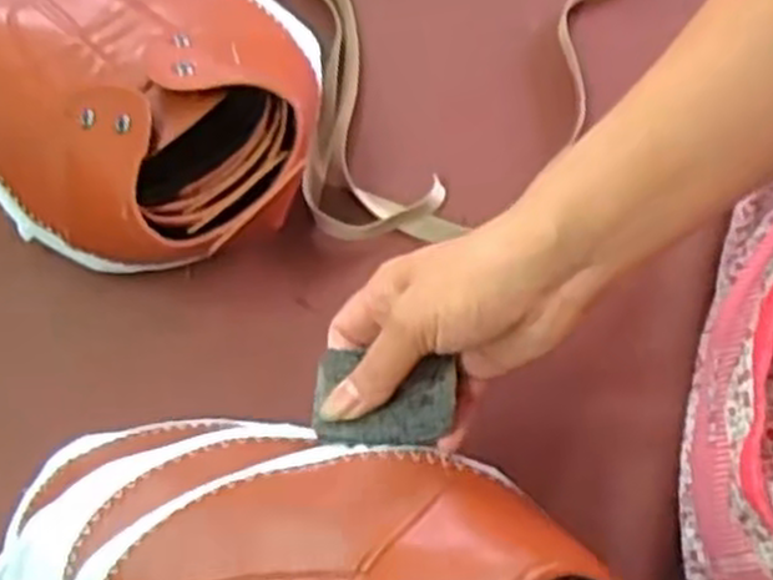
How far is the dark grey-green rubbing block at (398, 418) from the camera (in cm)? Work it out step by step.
Endpoints: (314, 396), (458, 405)
Actual size ≈ 6.9 cm
Size in the image = √((458 − 314)² + (405 − 396)²) = 144 px
Focal length ≈ 980 px
Distance from the camera = focal length × actual size / size in the image = 980 × 6.9 / 144 = 47.0 cm
